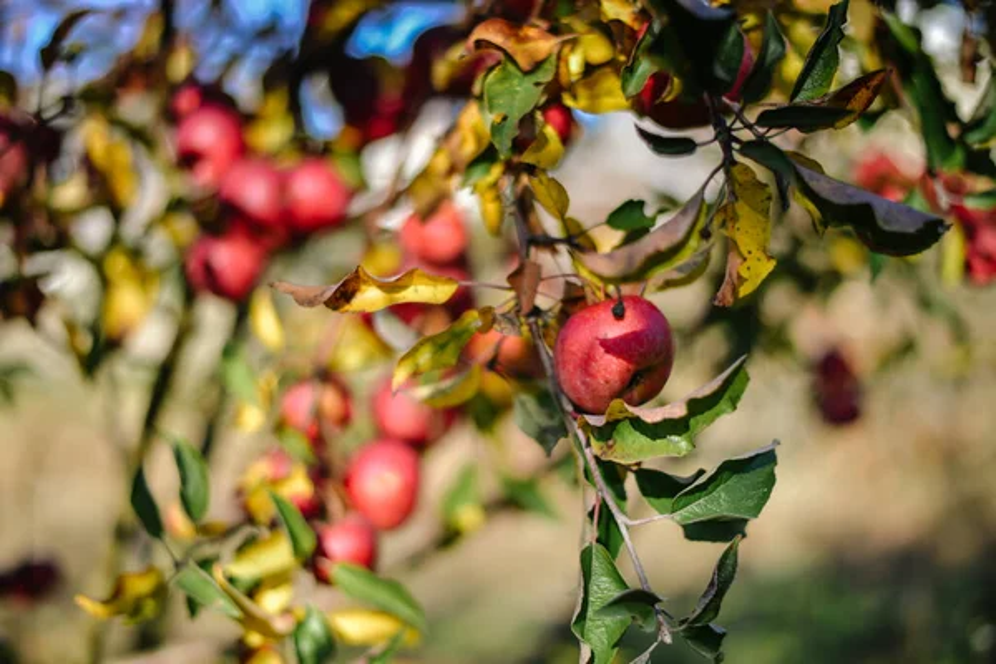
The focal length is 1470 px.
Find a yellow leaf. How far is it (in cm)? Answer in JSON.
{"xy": [372, 291], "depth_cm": 77.5}
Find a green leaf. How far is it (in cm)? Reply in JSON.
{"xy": [854, 206], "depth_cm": 66.6}
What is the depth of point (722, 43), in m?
0.688
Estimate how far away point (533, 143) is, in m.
0.799
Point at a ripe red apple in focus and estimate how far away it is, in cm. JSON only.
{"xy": [615, 354], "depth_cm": 75.3}
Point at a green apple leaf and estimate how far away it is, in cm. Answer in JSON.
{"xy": [664, 420], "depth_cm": 73.2}
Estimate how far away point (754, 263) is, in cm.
73.7
